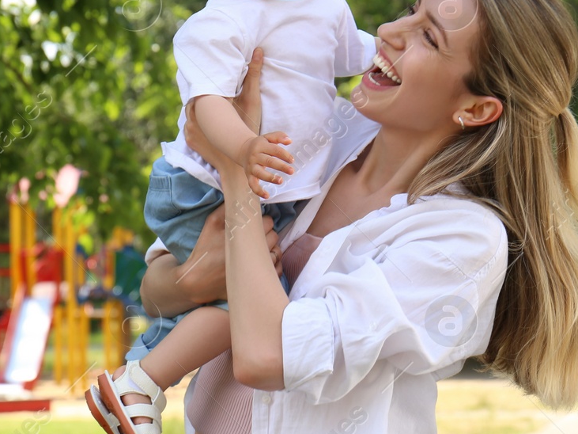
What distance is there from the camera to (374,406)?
88.5 inches

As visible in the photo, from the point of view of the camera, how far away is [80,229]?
8757 mm

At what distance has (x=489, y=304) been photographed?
91.8 inches

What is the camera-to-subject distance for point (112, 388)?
2384mm

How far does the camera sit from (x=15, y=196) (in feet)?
25.8

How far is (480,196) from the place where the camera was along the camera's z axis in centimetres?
236

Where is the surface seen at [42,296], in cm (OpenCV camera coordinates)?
(-355, 114, 1923)

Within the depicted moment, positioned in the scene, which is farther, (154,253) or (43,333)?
(43,333)

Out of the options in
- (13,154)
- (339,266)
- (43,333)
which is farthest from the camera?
(43,333)

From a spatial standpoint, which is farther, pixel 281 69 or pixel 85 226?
pixel 85 226

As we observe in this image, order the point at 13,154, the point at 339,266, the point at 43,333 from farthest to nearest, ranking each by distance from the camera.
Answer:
the point at 43,333
the point at 13,154
the point at 339,266

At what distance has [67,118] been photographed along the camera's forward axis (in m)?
7.76

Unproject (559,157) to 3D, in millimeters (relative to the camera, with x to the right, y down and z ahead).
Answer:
(514, -112, 2527)

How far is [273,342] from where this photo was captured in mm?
2111

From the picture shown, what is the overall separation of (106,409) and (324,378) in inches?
19.2

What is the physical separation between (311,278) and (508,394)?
1918cm

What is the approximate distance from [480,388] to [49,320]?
298 inches

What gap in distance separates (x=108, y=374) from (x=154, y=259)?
29 cm

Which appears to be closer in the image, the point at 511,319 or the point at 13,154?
the point at 511,319

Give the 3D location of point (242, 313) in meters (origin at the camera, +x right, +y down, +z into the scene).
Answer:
(-0.07, 0.15, 2.14)

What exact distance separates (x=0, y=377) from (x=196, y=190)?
54.6 ft

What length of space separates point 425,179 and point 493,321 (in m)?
0.30

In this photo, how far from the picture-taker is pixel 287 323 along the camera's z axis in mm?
2110
